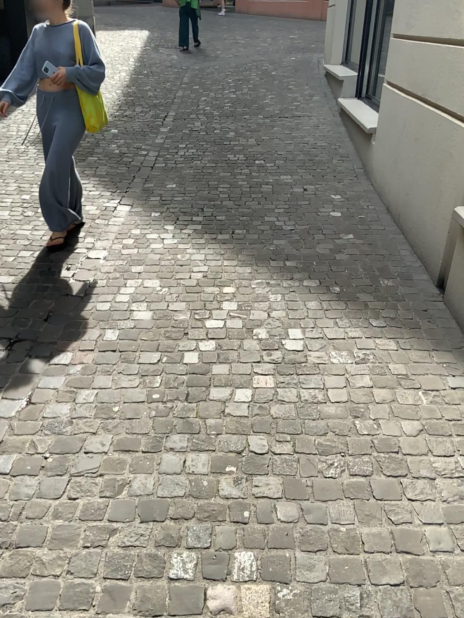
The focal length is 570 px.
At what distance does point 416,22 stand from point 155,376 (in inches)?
128

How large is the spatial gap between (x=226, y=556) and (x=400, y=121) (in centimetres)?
371

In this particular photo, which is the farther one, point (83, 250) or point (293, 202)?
point (293, 202)

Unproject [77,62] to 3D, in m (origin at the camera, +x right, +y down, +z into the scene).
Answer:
(-0.99, -1.58, 3.69)

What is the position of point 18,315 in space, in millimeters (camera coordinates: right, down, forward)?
(-1161, 33, 3129)

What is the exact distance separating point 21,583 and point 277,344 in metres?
1.57

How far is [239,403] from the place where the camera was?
2.42 m

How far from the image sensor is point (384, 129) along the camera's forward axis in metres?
4.90

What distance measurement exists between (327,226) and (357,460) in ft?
8.35

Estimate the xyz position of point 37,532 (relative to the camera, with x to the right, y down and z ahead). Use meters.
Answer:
(-0.61, 0.71, 1.81)

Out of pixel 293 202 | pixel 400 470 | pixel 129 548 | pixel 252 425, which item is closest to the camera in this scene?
pixel 129 548

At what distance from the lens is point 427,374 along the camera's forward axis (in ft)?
8.47

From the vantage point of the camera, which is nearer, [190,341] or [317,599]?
[317,599]

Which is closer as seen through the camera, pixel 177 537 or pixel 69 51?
pixel 177 537

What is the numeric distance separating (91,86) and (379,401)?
9.01 feet

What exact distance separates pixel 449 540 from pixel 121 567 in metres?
1.01

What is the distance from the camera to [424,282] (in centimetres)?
347

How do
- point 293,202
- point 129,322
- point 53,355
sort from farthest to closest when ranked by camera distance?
point 293,202, point 129,322, point 53,355

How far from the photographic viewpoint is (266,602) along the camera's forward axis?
1.60 metres

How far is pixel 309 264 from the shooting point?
3.71 metres

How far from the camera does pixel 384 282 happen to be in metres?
3.46

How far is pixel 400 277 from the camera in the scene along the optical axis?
139 inches

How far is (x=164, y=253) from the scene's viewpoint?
389cm
